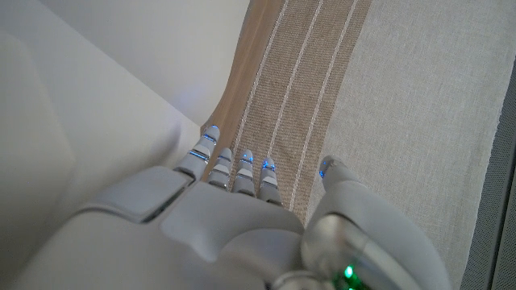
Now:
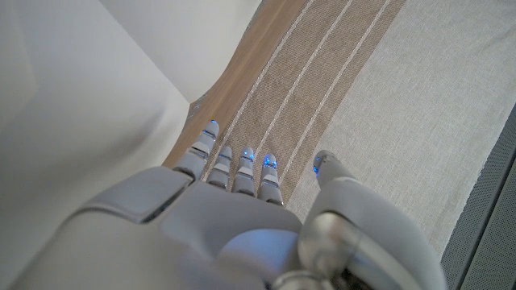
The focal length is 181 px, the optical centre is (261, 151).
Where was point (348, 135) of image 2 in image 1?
[355, 116]
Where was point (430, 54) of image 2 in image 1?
[421, 14]
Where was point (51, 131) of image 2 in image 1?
[88, 194]
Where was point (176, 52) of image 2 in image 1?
[182, 83]
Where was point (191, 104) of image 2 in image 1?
[201, 127]
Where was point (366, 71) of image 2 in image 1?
[359, 48]
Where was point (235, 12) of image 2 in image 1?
[227, 27]
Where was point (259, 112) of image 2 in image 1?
[262, 115]
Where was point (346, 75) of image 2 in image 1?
[340, 57]
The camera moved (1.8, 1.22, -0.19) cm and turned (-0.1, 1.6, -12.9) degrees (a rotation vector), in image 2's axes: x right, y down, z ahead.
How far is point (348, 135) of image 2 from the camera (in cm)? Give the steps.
In image 1: (355, 116)
Lens distortion: small
With the camera's turn undone = (355, 116) rotated by (0.1, -1.6, 12.9) degrees = (354, 137)
Parallax in x = 354 - 348 = 6 px, too small to triangulate
Estimated depth ≈ 60.4 cm
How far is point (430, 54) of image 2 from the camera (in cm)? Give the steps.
In image 1: (421, 14)
Lens distortion: small, but non-square pixels can throw off triangulation
Estimated depth ≈ 64.3 cm
